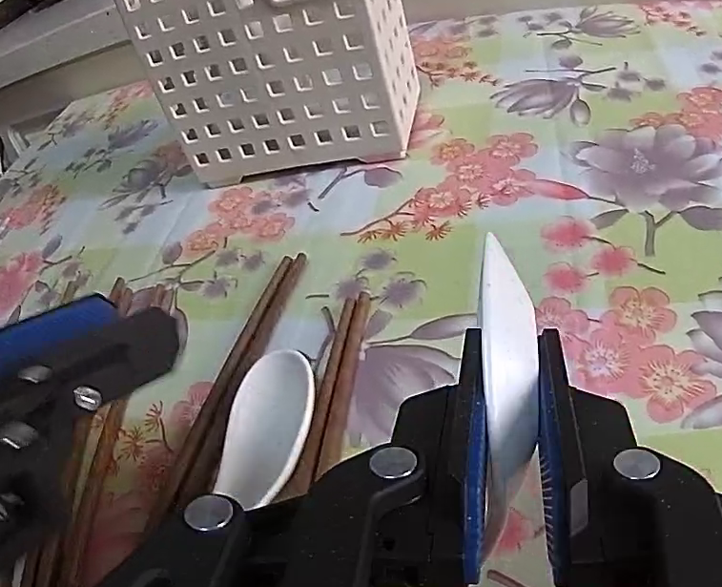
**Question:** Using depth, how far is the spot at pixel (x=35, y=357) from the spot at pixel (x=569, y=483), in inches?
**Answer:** around 5 in

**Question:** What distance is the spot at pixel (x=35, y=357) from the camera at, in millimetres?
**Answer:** around 126 mm

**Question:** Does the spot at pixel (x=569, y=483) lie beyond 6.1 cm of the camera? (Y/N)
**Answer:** Y

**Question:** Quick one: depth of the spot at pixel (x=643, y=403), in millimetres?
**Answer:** around 183 mm

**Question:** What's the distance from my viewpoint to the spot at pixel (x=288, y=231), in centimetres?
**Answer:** around 31 cm

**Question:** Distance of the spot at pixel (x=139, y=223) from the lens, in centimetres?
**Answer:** around 37 cm

